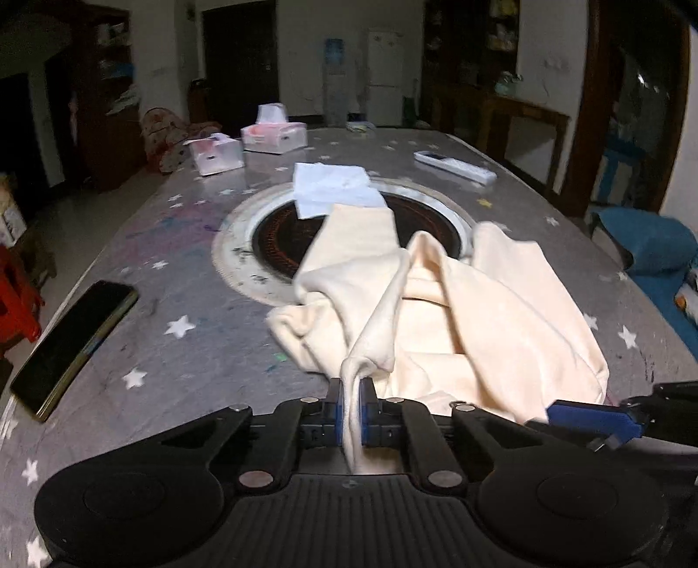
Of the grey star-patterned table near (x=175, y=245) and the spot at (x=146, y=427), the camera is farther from the grey star-patterned table near (x=175, y=245).
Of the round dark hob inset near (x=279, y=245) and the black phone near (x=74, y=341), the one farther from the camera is the round dark hob inset.
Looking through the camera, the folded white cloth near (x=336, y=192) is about 43 cm away.
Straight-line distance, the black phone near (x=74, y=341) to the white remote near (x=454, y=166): 60 cm.
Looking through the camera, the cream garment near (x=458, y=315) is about 20 cm away.
